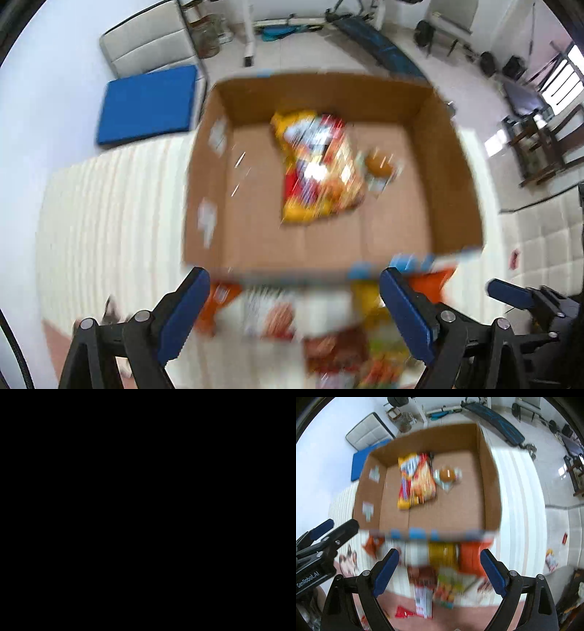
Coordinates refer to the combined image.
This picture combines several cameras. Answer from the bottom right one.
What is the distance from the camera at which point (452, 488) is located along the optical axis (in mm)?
271

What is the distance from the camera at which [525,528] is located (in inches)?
8.55

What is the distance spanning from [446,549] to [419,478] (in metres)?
0.18

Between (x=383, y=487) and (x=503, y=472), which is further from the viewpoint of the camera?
(x=383, y=487)

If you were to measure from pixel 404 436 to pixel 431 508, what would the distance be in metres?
0.21

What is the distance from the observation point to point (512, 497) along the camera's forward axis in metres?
0.23

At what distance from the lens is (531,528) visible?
0.693 feet

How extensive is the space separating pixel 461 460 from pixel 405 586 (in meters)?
0.41

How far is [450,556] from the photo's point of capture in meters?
0.23

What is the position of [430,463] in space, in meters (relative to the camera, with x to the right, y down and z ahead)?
(-0.024, -0.151, 0.276)

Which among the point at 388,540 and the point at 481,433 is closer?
the point at 481,433

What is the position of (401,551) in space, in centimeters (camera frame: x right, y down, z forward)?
(-11.1, 9.8, 30.4)

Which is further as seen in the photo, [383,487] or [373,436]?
[373,436]

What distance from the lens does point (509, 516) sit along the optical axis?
0.23 metres

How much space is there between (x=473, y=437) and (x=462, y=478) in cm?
11.8

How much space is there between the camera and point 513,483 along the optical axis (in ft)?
0.77

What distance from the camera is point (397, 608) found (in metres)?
0.29
